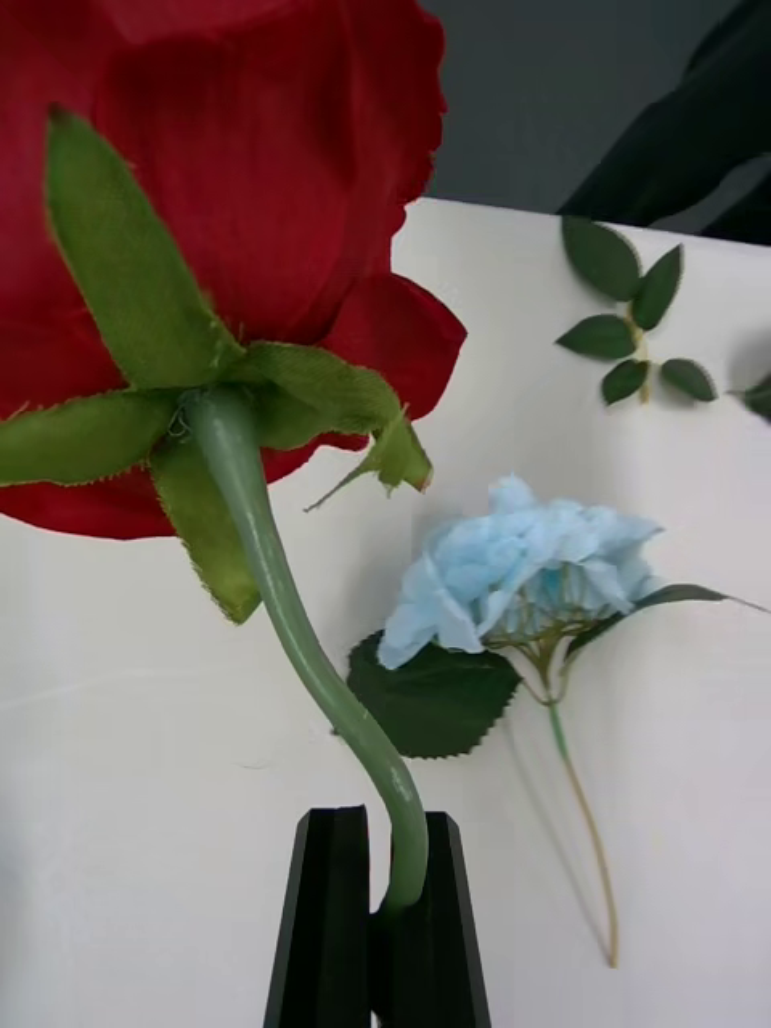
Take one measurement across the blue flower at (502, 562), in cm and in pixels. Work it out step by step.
True size: about 13.5 cm
Opposite edges: (403, 581), (653, 535)
Size in the image = sqrt((653 - 403)^2 + (581 - 535)^2) = 254 px
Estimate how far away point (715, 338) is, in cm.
45.8
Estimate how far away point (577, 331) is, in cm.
42.3
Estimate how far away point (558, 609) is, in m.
0.32
